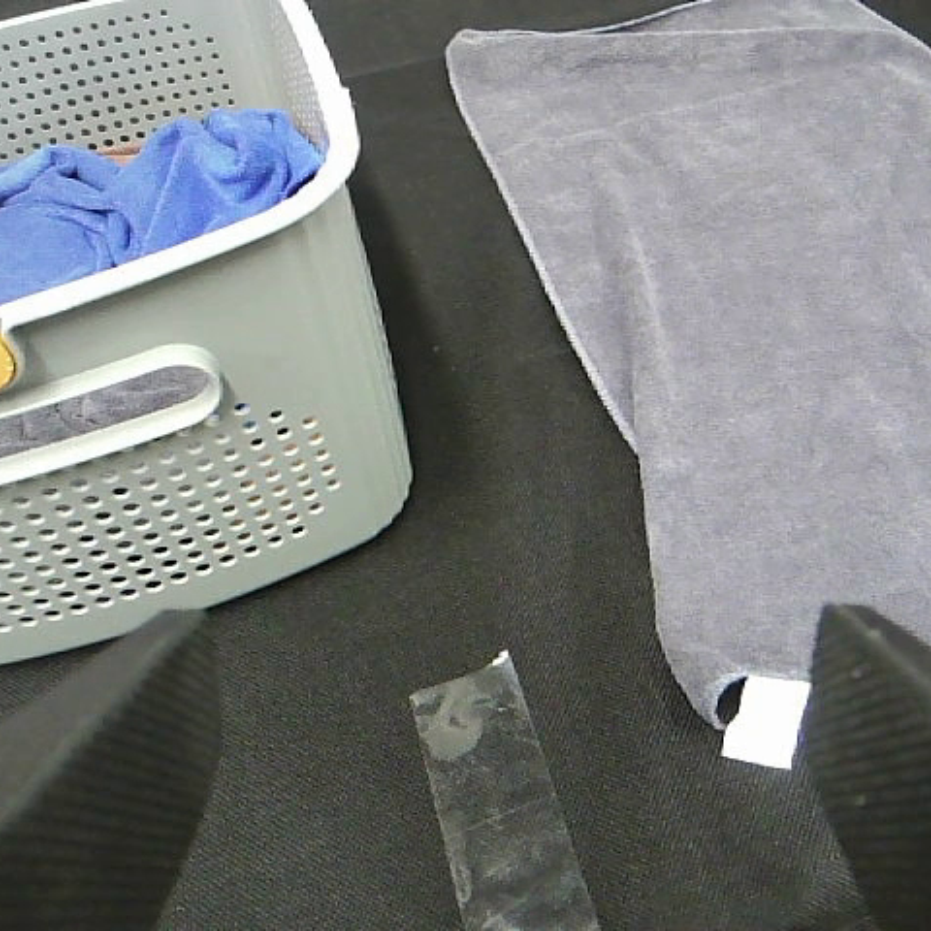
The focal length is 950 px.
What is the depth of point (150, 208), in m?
0.512
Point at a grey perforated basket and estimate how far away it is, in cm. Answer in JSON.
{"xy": [41, 551], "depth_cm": 36.1}
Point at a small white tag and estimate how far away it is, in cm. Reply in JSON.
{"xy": [761, 736], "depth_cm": 37.1}
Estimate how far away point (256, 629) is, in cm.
42.6
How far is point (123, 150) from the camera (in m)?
0.615
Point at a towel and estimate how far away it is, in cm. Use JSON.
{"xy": [848, 321], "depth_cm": 51.3}
